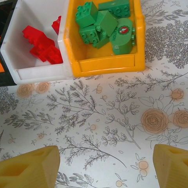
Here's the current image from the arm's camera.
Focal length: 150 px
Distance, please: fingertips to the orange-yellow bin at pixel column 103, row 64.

17.5 centimeters away.

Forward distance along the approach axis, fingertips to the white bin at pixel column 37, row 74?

Roughly 19.4 centimeters.

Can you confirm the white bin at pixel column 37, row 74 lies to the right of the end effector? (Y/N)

N

